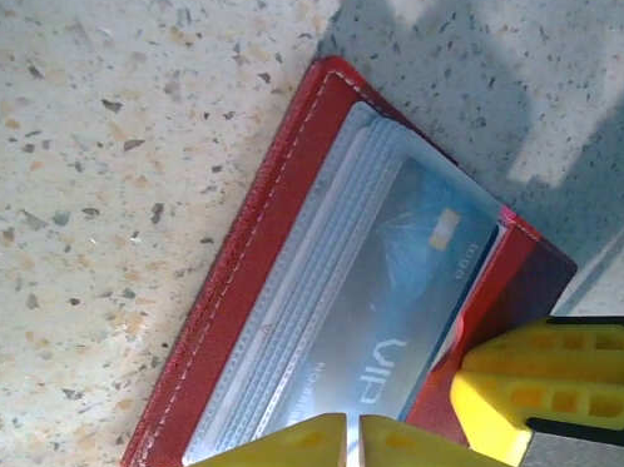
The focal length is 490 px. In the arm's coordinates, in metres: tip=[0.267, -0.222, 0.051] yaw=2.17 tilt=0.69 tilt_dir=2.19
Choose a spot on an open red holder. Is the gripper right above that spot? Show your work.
Open red holder: at (260, 224)
Where the gripper would land: (265, 358)
Offset right in the picture ≈ 0.005 m
Offset up in the picture ≈ 0.032 m
Picture right, in the arm's axes = (cos(yaw), sin(yaw)) = (cos(2.17), sin(2.17)) = (-0.564, 0.826)
Picture up, in the arm's axes = (-sin(yaw), cos(yaw)) = (-0.826, -0.564)
Move = offset right × picture right + offset up × picture up = 0.005 × (-0.564, 0.826) + 0.032 × (-0.826, -0.564) = (-0.029, -0.014) m
New position = tip + move = (0.267, -0.222) + (-0.029, -0.014) = (0.238, -0.236) m
Length of the move = √((-0.029)² + (-0.014)²) = 0.032 m
Lined up (within 0.02 m)? 0.032 ≥ 0.02, so no
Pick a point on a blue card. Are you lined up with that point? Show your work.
Blue card: at (409, 301)
Where the gripper would land: (265, 358)
Offset right in the picture ≈ 0.043 m
Offset up in the picture ≈ 0.002 m
Picture right, in the arm's axes = (cos(yaw), sin(yaw)) = (cos(2.17), sin(2.17)) = (-0.564, 0.826)
Picture up, in the arm's axes = (-sin(yaw), cos(yaw)) = (-0.826, -0.564)
Move = offset right × picture right + offset up × picture up = 0.043 × (-0.564, 0.826) + 0.002 × (-0.826, -0.564) = (-0.026, 0.034) m
New position = tip + move = (0.267, -0.222) + (-0.026, 0.034) = (0.241, -0.188) m
Length of the move = √((-0.026)² + 0.034²) = 0.043 m
Lined up (within 0.02 m)? 0.043 ≥ 0.02, so no
